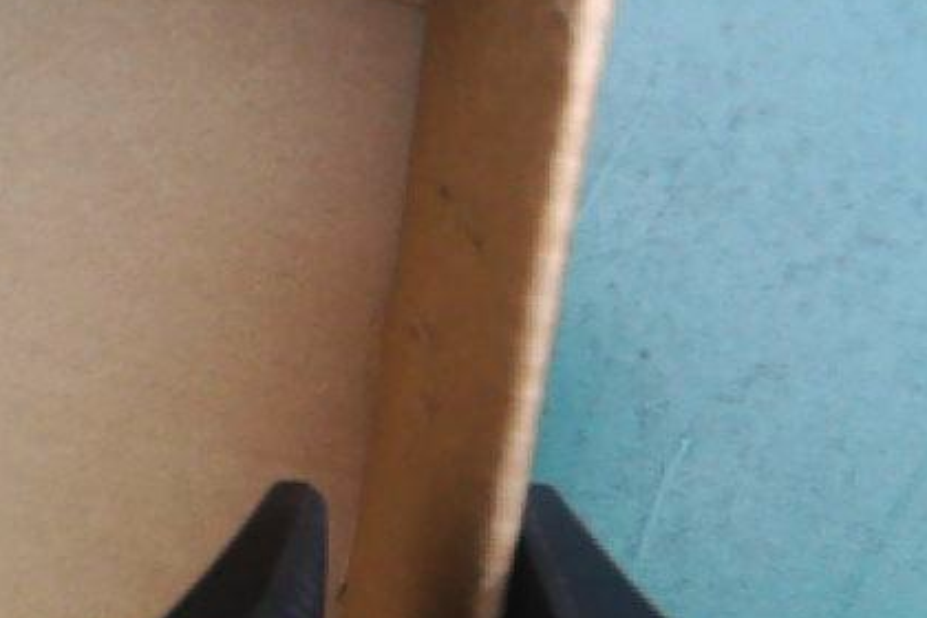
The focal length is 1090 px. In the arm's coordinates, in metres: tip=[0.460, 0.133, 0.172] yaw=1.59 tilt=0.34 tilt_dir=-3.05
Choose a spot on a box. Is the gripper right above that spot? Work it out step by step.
Box: pixel (140, 133)
Where the gripper would land: (411, 562)
Error right in the picture: about -0.053 m
Error up in the picture: about 0.056 m
Picture right, in the arm's axes = (cos(yaw), sin(yaw)) = (cos(1.59), sin(1.59)) = (-0.019, 1.000)
Picture up, in the arm's axes = (-sin(yaw), cos(yaw)) = (-1.000, -0.019)
Move = error right * picture right + error up * picture up = -0.053 * (-0.019, 1.000) + 0.056 * (-1.000, -0.019) = (-0.055, -0.054) m
Goal = tip + move = (0.460, 0.133) + (-0.055, -0.054) = (0.405, 0.079) m
Length of the move = sqrt((-0.055)^2 + (-0.054)^2) = 0.077 m
Lined up (within 0.02 m)? 0.077 >= 0.02, so no
